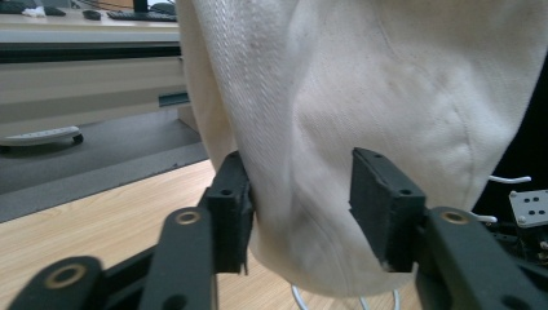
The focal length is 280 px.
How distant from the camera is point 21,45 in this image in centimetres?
90.7

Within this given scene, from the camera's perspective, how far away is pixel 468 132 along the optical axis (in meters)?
0.173

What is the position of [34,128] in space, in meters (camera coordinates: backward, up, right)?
(-1.202, 0.116, -1.037)

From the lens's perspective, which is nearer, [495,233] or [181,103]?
[495,233]

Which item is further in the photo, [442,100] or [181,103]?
[181,103]

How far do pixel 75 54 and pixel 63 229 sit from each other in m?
0.802

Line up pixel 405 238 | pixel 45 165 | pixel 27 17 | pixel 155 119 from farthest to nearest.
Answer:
pixel 155 119 → pixel 45 165 → pixel 27 17 → pixel 405 238

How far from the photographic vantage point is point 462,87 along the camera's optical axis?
17.6 cm

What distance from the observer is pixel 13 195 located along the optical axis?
1.302 m

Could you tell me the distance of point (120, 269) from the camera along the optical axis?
0.208ft

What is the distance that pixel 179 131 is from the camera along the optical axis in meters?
2.070

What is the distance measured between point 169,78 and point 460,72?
1.572 metres

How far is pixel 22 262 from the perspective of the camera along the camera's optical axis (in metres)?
0.342

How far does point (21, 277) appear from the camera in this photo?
1.071 feet

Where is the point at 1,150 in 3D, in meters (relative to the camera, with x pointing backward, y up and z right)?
(-1.585, 0.027, -1.548)

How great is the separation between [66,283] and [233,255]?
37 millimetres

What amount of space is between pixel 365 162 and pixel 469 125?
0.411 ft
